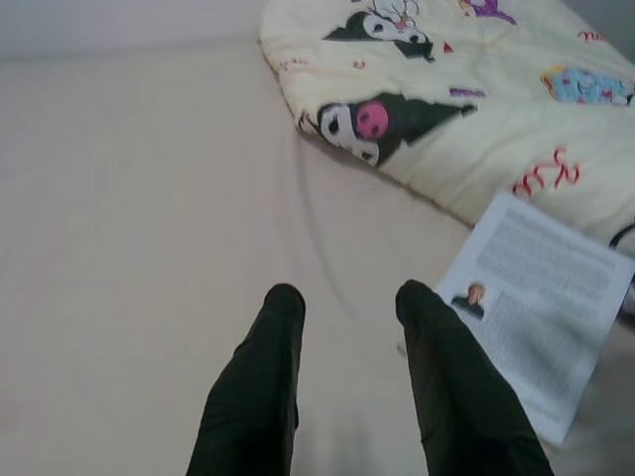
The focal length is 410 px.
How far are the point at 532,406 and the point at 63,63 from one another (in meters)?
0.976

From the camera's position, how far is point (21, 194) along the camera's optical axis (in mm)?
530

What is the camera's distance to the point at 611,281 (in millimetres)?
369

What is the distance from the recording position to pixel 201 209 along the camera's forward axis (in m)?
0.500

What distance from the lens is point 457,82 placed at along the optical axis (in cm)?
61.3

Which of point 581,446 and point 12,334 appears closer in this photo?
point 581,446

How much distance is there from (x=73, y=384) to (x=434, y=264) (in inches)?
14.28

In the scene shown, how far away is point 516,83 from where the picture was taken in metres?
0.620

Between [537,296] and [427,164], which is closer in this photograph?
[537,296]

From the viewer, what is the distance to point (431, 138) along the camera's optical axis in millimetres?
456

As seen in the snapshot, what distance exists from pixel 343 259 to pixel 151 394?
8.84 inches

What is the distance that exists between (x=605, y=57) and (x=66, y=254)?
89.1cm

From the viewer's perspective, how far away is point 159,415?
1.105 ft

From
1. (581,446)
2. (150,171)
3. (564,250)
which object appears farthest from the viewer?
(150,171)

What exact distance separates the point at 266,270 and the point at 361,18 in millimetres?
565

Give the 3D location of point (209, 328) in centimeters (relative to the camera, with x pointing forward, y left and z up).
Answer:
(38.9, 10.8, -8.8)

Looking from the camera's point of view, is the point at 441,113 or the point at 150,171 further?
the point at 150,171

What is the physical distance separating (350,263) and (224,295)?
13.6 centimetres

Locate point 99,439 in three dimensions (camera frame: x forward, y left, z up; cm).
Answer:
(32.6, 18.0, -16.5)

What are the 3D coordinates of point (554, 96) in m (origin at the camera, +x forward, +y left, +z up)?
(0.594, -0.342, 0.207)

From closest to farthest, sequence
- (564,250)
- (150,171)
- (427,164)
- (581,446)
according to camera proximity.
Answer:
(581,446) → (564,250) → (427,164) → (150,171)

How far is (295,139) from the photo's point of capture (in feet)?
1.940

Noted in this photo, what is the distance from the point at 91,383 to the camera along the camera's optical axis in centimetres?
35.6
